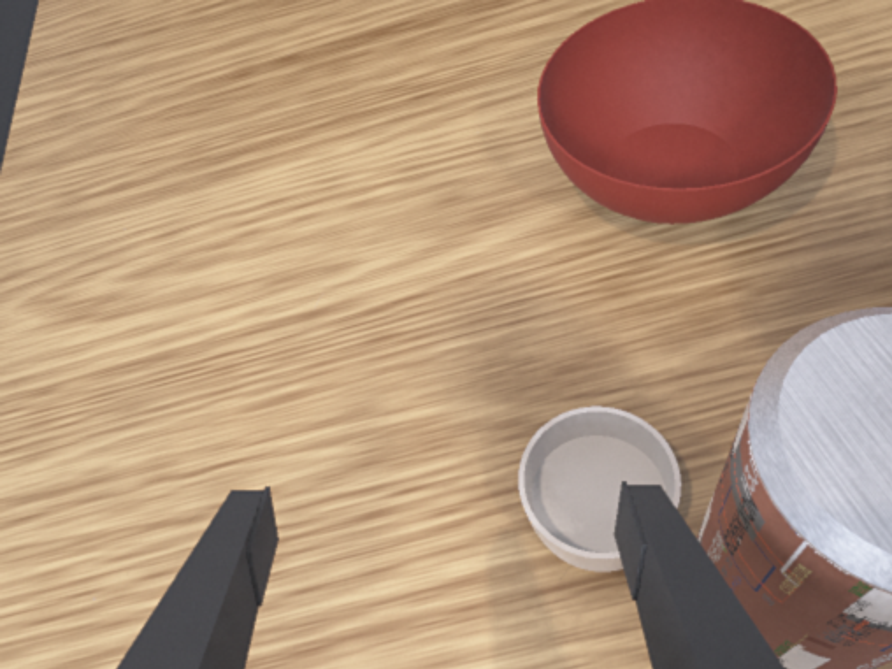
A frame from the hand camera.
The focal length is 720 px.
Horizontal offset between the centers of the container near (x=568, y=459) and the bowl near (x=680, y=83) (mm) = 159
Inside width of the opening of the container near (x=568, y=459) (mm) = 48
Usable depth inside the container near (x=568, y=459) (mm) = 18
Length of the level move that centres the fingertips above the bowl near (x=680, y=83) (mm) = 210
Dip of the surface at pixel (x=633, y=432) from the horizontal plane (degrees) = 86
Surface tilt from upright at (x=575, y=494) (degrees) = 90
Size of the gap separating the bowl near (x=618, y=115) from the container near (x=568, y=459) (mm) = 79
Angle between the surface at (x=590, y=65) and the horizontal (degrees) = 68
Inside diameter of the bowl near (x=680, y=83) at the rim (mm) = 111
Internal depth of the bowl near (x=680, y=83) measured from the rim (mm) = 47
